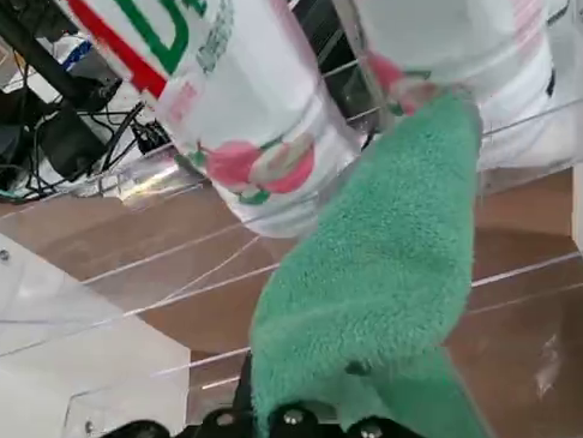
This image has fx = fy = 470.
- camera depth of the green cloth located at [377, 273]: 5.3 in
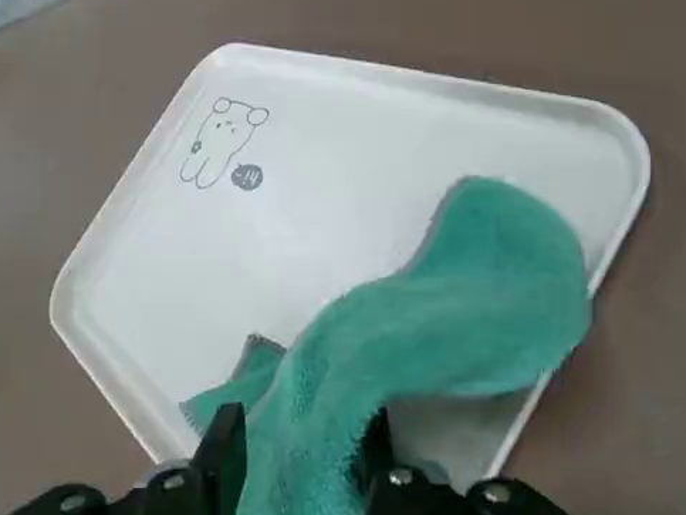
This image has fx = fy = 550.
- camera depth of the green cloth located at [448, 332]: 6.3 in
